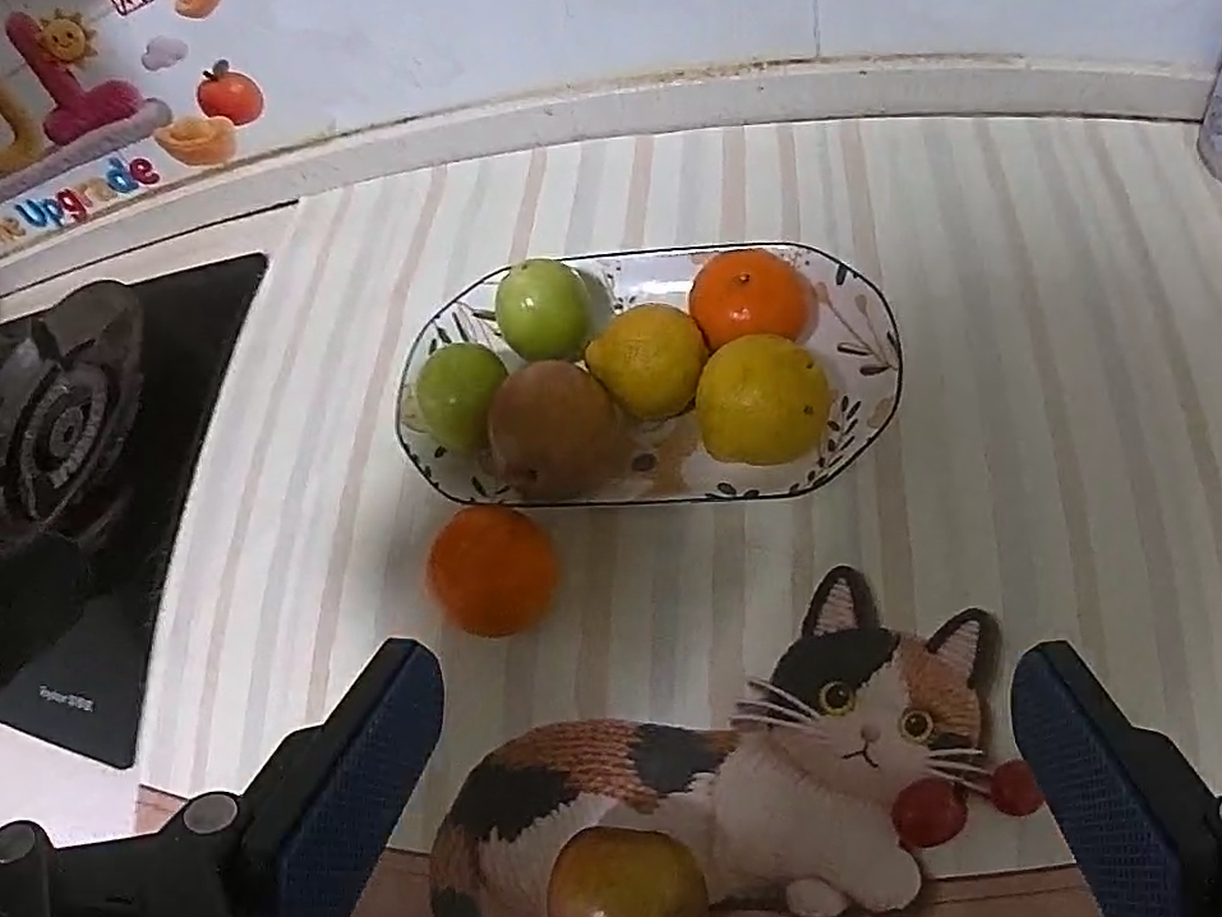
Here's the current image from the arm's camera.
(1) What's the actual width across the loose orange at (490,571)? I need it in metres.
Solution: About 0.063 m.
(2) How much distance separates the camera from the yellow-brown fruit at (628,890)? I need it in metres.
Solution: 0.265 m.
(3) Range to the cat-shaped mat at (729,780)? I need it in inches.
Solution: Around 13.2 in.
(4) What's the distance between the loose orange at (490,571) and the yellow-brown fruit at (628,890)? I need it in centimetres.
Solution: 15.5 cm
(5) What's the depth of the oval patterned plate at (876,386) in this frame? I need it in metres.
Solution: That's 0.398 m.
